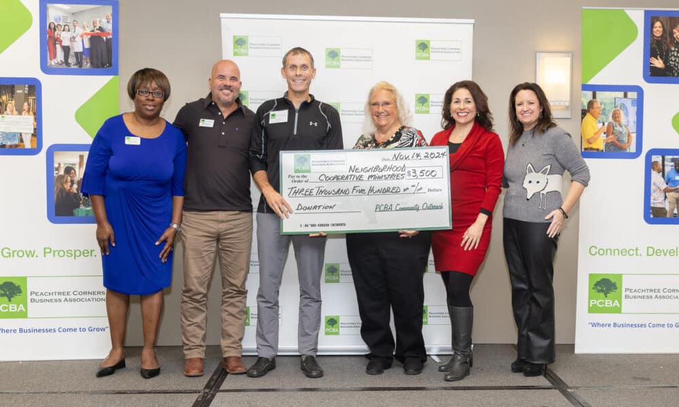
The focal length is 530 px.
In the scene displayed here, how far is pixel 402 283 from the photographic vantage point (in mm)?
2914

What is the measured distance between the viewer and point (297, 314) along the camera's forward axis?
344cm

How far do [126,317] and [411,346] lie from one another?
166 centimetres

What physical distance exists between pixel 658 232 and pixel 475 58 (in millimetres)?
1673

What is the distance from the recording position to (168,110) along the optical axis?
12.1 feet

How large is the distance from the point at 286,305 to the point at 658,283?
242 cm

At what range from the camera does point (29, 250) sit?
10.8ft

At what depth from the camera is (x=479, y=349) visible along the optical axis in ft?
11.9

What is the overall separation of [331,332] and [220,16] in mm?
2142

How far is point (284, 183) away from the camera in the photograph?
2.89m

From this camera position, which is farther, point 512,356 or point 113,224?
point 512,356

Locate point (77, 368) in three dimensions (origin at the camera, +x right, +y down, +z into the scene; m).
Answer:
(-1.56, 0.98, 3.15)

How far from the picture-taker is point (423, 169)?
9.37 ft

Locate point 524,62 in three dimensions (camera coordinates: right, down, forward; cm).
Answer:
(132, -101, 376)

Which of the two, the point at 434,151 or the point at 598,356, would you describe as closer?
the point at 434,151

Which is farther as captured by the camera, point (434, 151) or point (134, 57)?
point (134, 57)

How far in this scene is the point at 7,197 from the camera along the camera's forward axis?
10.7 ft

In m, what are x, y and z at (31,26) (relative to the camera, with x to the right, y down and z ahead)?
(-1.87, -1.08, 3.22)

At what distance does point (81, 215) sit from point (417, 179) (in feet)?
6.89

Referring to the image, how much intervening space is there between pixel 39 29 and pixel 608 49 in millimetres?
3517

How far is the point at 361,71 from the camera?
3.37 metres
